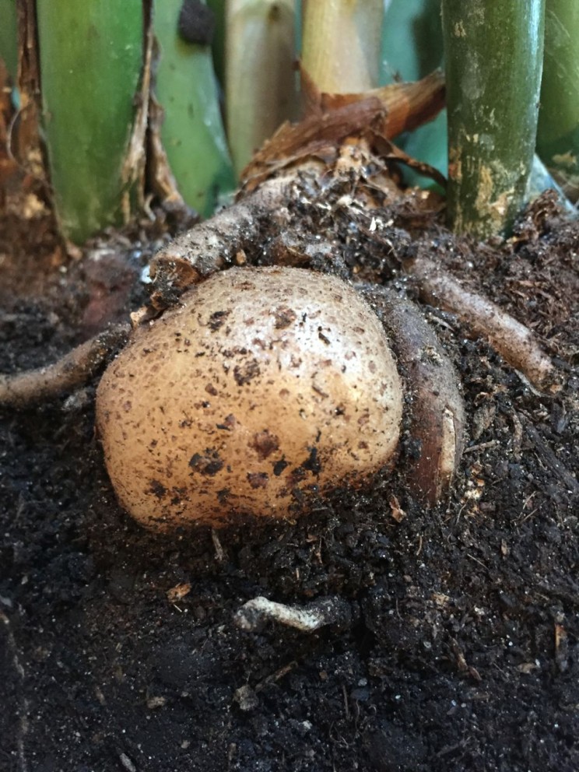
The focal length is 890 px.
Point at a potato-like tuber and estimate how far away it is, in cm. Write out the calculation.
Location: (248, 398)
Endpoints: (106, 459), (386, 342)
Apparent span = √((386 - 106)² + (459 - 342)²) = 303 px
Actual span ≈ 5.7 cm
Distance = focal length × actual span / apparent span = 890 × 5.7 / 303 = 16.7 cm
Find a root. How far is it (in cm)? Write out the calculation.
Location: (423, 394)
Endpoints: (394, 291), (447, 490)
Apparent span = √((447 - 394)² + (490 - 291)²) = 206 px
Actual span ≈ 4.1 cm
Distance = focal length × actual span / apparent span = 890 × 4.1 / 206 = 17.7 cm
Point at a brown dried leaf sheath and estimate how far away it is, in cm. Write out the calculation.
Location: (349, 123)
Endpoints: (241, 174), (443, 92)
Apparent span = √((443 - 241)² + (174 - 92)²) = 218 px
Actual span ≈ 5.5 cm
Distance = focal length × actual span / apparent span = 890 × 5.5 / 218 = 22.5 cm
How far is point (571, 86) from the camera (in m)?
0.21
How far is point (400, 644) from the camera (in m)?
0.16
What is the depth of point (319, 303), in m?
0.17
